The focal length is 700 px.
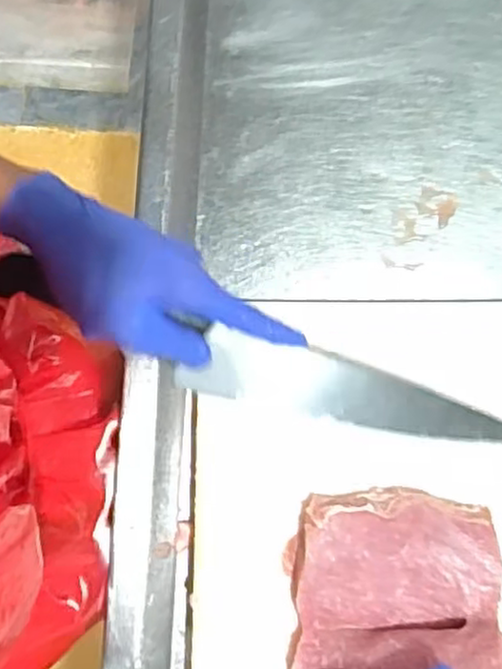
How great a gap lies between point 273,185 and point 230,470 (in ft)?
0.80

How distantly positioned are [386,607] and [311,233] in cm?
30.3

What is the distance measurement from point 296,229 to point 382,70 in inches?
6.69

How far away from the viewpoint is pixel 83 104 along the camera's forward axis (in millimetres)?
1484

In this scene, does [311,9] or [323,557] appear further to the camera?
[311,9]

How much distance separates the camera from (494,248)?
2.012ft

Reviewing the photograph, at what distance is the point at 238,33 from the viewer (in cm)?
62.2

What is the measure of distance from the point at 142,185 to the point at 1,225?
0.22 m

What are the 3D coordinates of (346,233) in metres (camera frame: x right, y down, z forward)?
(0.085, -0.092, 0.616)

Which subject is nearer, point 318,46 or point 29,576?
point 29,576

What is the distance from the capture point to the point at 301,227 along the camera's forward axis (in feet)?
2.02

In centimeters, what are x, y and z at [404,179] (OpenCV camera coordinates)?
(13.9, -14.2, 61.8)

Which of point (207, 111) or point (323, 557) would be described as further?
point (207, 111)

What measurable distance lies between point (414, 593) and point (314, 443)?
0.13 meters

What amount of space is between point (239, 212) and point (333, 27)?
0.648ft

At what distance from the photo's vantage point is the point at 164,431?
1.965 ft

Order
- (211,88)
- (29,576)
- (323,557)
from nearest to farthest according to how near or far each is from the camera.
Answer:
(29,576) → (323,557) → (211,88)

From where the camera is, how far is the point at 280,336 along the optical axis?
0.45 m

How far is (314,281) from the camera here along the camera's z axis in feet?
2.03

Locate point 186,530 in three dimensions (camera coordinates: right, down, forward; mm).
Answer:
(-52, 156, 599)

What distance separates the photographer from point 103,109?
1.49 metres

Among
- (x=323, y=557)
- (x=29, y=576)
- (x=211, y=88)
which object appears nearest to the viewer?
(x=29, y=576)

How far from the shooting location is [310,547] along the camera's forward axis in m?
0.55
